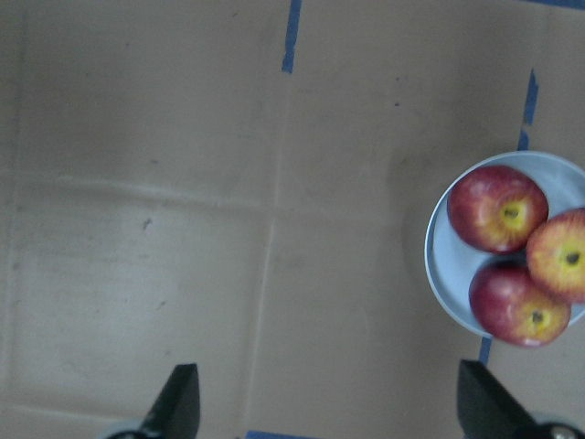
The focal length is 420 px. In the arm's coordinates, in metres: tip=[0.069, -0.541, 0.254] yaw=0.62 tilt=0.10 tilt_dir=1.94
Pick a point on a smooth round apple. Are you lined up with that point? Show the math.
Smooth round apple: pixel (496, 205)
Spot straight below the gripper: (302, 277)
Error right in the picture ≈ 0.157 m
Error up in the picture ≈ 0.066 m
Picture right, in the arm's axes = (cos(yaw), sin(yaw)) = (cos(0.62), sin(0.62)) = (0.814, 0.581)
Picture up, in the arm's axes = (-sin(yaw), cos(yaw)) = (-0.581, 0.814)
Move = error right × picture right + error up × picture up = 0.157 × (0.814, 0.581) + 0.066 × (-0.581, 0.814) = (0.089, 0.145) m
Target = tip + move = (0.069, -0.541) + (0.089, 0.145) = (0.158, -0.396) m
Length of the move = √(0.089² + 0.145²) = 0.170 m
Lined up (within 0.02 m)? 0.170 ≥ 0.02, so no
